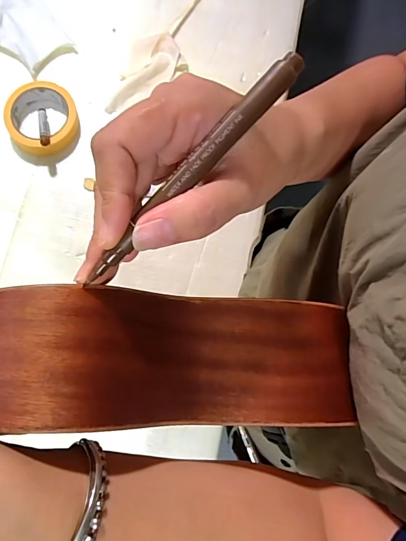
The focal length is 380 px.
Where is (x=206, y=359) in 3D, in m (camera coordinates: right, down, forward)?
(0.000, 0.051, 0.210)

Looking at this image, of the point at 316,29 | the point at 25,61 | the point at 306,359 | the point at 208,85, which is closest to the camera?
the point at 208,85

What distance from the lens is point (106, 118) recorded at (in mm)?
544

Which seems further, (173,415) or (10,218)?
(10,218)

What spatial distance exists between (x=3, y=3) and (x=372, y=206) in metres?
0.64

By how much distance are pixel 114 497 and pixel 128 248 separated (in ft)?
0.35

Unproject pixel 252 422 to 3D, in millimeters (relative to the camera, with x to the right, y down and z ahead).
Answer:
(24, 82, 204)

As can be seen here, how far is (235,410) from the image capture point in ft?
0.67

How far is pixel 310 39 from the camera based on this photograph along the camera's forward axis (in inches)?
58.28

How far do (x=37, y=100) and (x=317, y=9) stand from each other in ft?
4.30

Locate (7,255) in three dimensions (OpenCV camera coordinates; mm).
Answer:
(-268, -19, 481)

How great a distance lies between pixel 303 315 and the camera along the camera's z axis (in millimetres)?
231

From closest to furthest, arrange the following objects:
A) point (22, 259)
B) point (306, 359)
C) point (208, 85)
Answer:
point (208, 85) < point (306, 359) < point (22, 259)

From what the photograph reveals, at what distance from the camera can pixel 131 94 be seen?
55.4 centimetres

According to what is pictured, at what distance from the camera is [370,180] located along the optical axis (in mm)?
229

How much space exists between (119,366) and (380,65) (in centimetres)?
30.1

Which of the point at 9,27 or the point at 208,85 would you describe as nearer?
the point at 208,85

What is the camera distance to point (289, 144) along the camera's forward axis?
0.612ft

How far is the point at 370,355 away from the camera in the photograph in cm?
19.7

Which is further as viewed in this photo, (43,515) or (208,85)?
(208,85)

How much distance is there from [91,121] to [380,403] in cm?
50.9

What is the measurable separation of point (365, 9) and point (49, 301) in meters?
1.80

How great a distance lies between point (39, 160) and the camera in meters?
0.52
